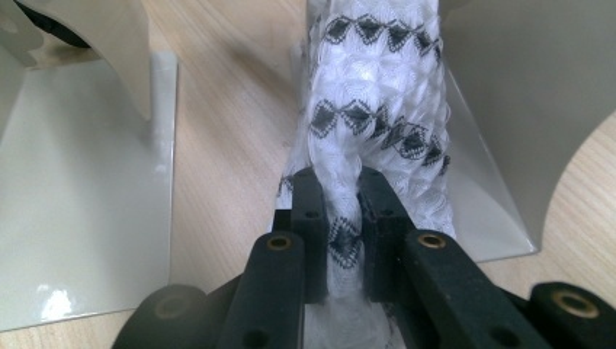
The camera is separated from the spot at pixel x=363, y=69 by 97 millimeters.
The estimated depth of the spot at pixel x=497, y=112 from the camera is 140 millimeters.
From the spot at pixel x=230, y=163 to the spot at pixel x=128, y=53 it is 60 millimeters.
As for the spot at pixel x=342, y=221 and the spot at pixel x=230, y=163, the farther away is the spot at pixel x=230, y=163.
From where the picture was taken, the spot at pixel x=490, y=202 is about 138 millimeters away.
